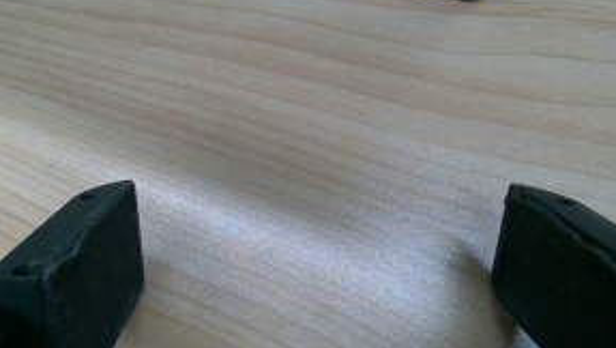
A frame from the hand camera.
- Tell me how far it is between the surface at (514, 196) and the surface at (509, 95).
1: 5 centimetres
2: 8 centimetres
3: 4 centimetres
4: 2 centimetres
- 1
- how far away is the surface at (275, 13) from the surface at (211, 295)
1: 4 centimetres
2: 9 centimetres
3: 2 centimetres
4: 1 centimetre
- 2
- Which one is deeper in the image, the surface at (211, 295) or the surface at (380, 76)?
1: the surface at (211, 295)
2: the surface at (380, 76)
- 2
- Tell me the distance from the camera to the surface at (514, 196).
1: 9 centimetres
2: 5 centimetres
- 1
